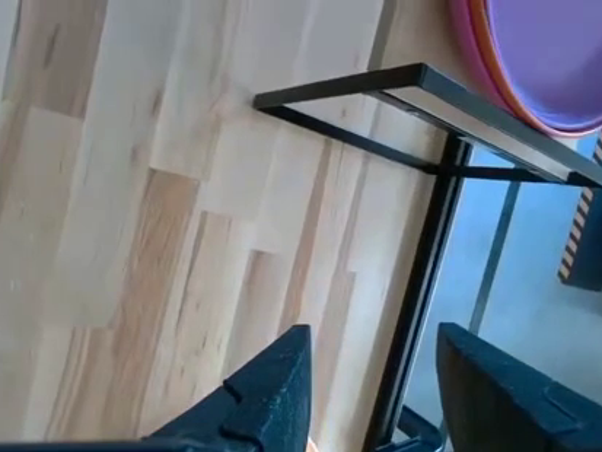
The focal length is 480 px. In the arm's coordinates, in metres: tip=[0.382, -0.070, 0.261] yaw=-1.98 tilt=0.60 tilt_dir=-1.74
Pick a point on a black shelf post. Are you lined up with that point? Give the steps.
Black shelf post: pixel (421, 292)
Spot straight below the gripper: (135, 216)
Error right in the picture ≈ 0.274 m
Error up in the picture ≈ -0.096 m
Picture right, in the arm's axes = (cos(yaw), sin(yaw)) = (cos(-1.98), sin(-1.98)) = (-0.398, -0.917)
Picture up, in the arm's axes = (-sin(yaw), cos(yaw)) = (0.917, -0.398)
Move = error right * picture right + error up * picture up = 0.274 * (-0.398, -0.917) + (-0.096) * (0.917, -0.398) = (-0.197, -0.213) m
Goal = tip + move = (0.382, -0.070) + (-0.197, -0.213) = (0.185, -0.283) m
Distance to move = sqrt((-0.197)^2 + (-0.213)^2) = 0.290 m
Lined up (within 0.02 m)? 0.290 >= 0.02, so no
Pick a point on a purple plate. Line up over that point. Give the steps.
Purple plate: pixel (576, 59)
Spot straight below the gripper: (135, 216)
Error right in the picture ≈ 0.242 m
Error up in the picture ≈ 0.105 m
Picture right, in the arm's axes = (cos(yaw), sin(yaw)) = (cos(-1.98), sin(-1.98)) = (-0.398, -0.917)
Picture up, in the arm's axes = (-sin(yaw), cos(yaw)) = (0.917, -0.398)
Move = error right * picture right + error up * picture up = 0.242 * (-0.398, -0.917) + 0.105 * (0.917, -0.398) = (0.000, -0.264) m
Goal = tip + move = (0.382, -0.070) + (0.000, -0.264) = (0.382, -0.334) m
Distance to move = sqrt(0.000^2 + (-0.264)^2) = 0.264 m
Already lined up (within 0.02 m)? 0.264 >= 0.02, so no
